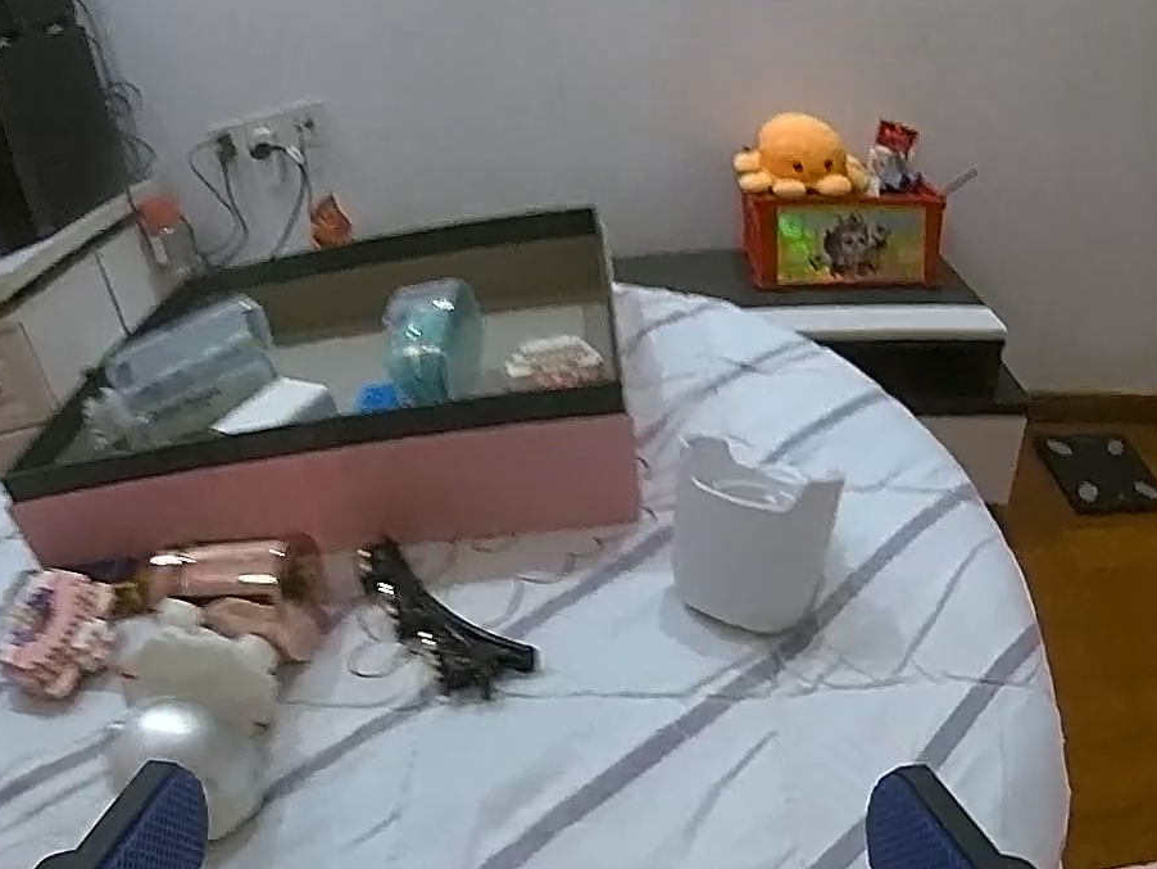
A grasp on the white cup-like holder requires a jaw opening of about 4.9 cm.
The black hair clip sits 25.6 cm from the camera.
